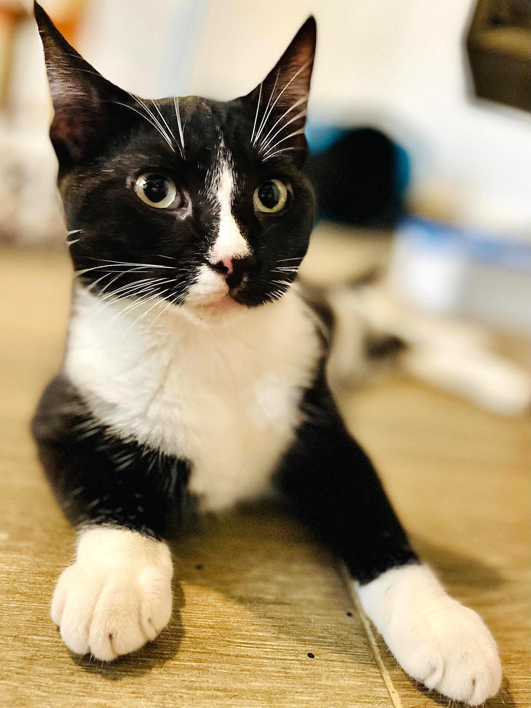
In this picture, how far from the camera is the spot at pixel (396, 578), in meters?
~0.243 m

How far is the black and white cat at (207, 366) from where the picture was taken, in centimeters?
~24.9 cm

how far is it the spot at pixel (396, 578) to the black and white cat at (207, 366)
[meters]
~0.103 m

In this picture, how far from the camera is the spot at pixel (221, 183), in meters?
~0.222 m

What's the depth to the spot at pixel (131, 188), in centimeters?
~21.9 cm

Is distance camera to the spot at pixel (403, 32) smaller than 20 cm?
no

